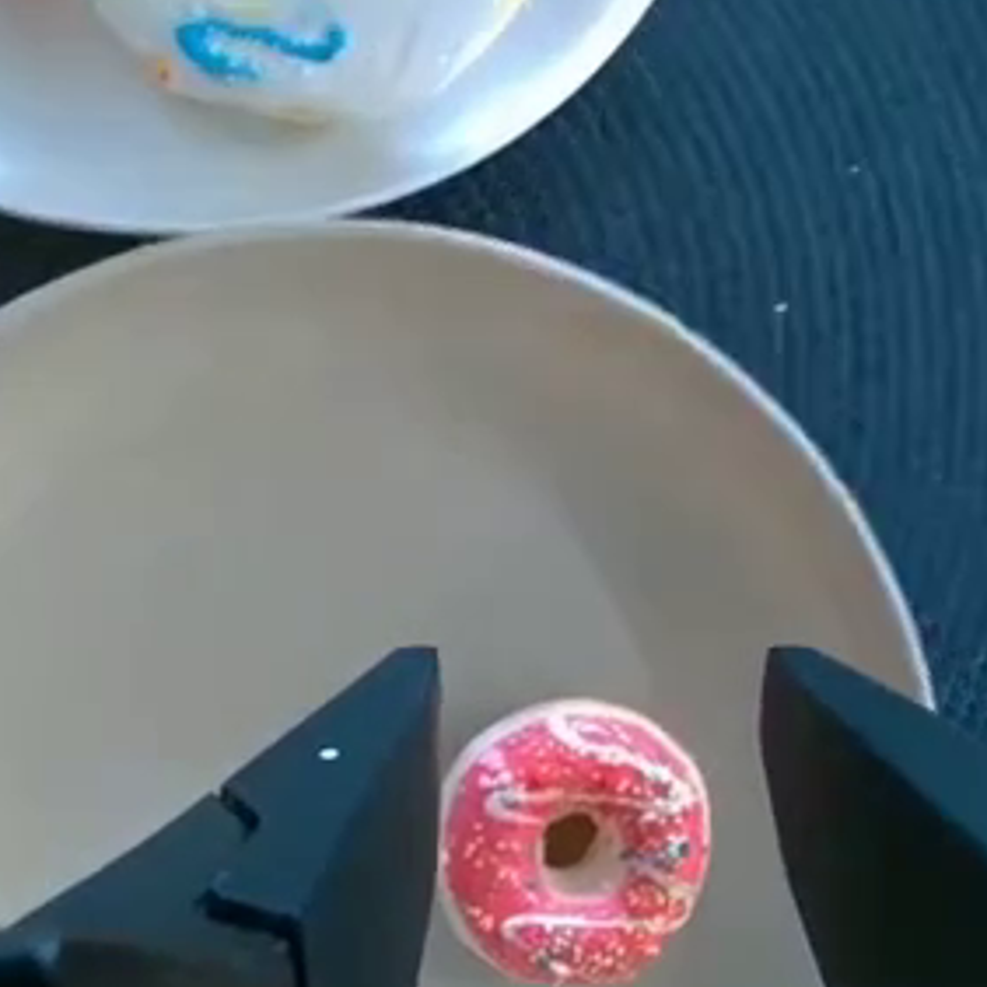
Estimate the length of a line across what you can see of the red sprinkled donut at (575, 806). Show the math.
Actual size ≈ 4.7 cm
Opposite edges: (575, 701), (575, 985)
Size in the image = 985 - 701 = 284 px
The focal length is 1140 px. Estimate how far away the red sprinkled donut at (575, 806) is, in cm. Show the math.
Depth = focal length · actual size / size in the image = 1140 · 4.7 / 284 = 18.9 cm
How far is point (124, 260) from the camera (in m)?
0.175
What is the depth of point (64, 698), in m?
0.195
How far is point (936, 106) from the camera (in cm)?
23.5
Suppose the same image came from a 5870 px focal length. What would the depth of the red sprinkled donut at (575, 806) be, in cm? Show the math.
Depth = focal length · actual size / size in the image = 5870 · 4.7 / 284 = 97.1 cm
